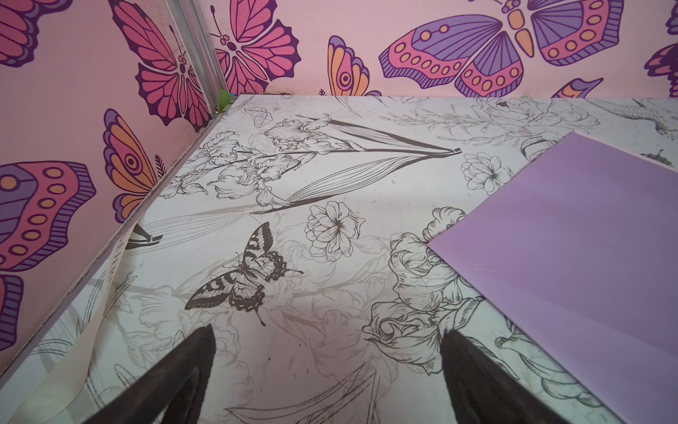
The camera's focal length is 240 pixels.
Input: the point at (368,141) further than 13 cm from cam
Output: Yes.
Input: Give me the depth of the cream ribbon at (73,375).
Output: 15.7 cm.
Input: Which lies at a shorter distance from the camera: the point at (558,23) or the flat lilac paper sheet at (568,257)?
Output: The flat lilac paper sheet at (568,257).
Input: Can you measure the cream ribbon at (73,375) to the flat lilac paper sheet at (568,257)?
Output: 36.6 cm.
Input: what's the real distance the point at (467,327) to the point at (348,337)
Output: 8.2 cm.
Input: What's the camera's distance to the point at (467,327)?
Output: 16.2 cm.
